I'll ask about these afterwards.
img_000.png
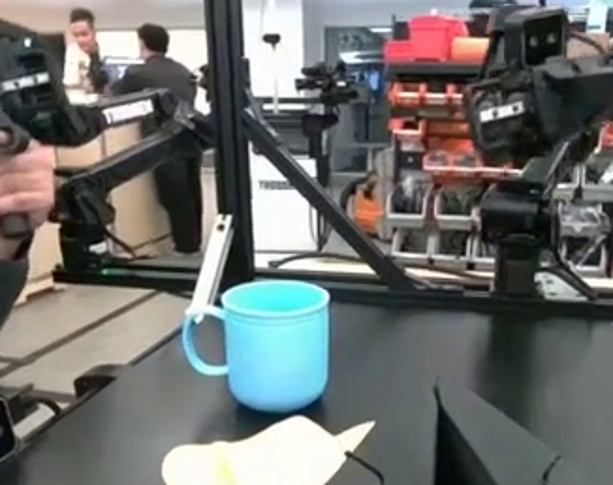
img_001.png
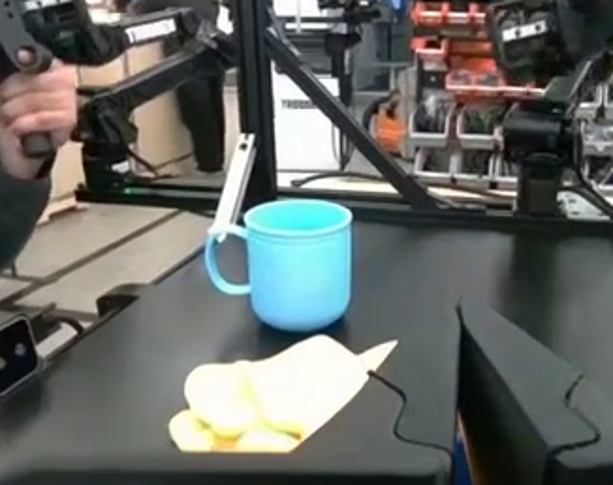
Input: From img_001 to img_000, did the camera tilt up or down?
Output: up
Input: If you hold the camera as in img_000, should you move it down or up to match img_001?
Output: down
